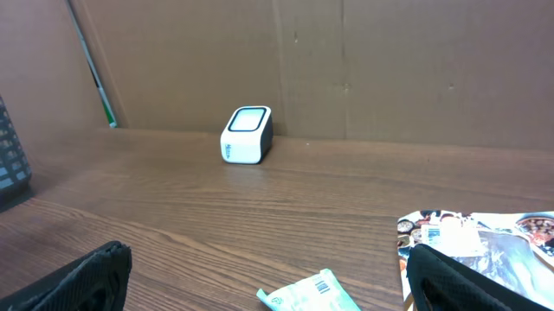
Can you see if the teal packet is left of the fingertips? No
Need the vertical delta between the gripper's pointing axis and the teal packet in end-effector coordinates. 0.160 m down
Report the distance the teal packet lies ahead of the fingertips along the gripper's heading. Roughly 0.116 m
